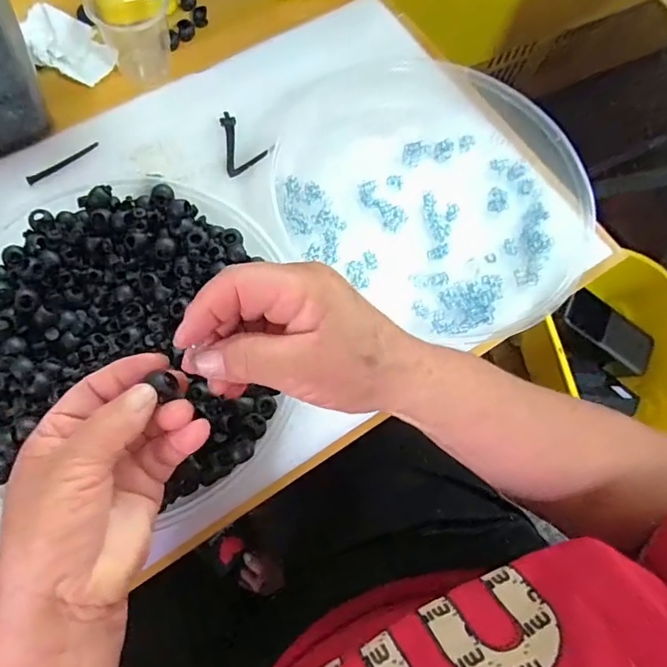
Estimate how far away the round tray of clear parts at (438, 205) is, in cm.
39.9
